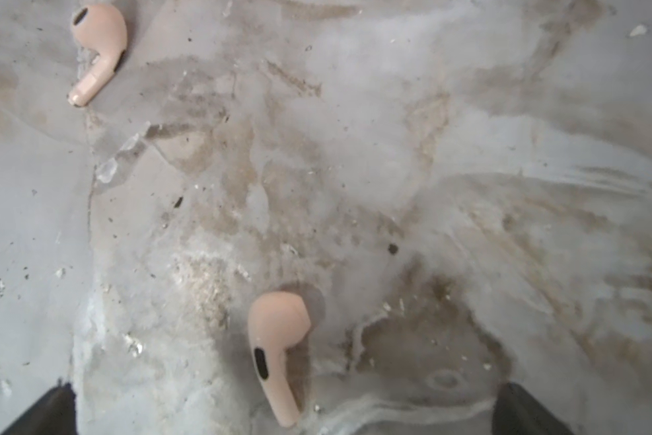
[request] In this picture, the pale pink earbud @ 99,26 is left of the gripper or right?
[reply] Left
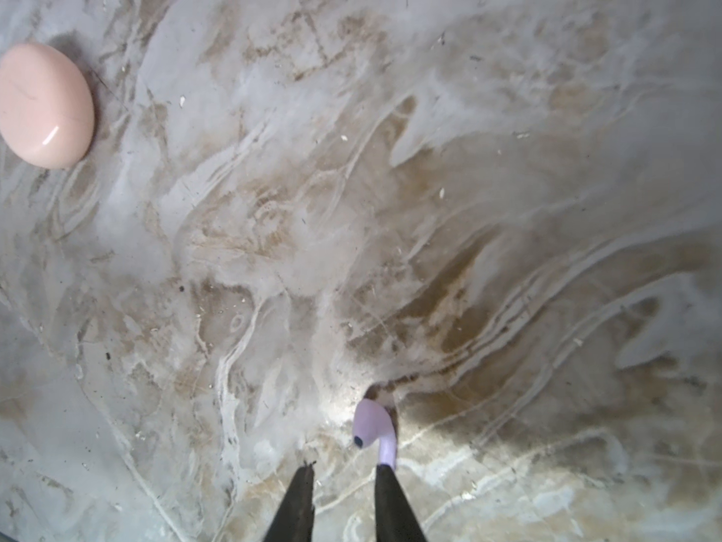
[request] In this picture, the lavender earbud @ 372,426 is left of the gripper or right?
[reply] Right
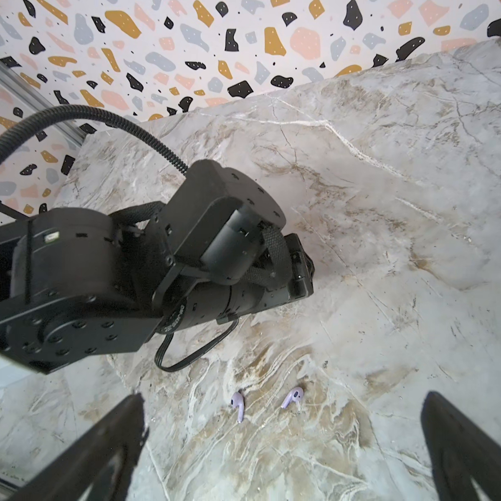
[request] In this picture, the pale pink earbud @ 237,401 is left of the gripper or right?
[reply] Left
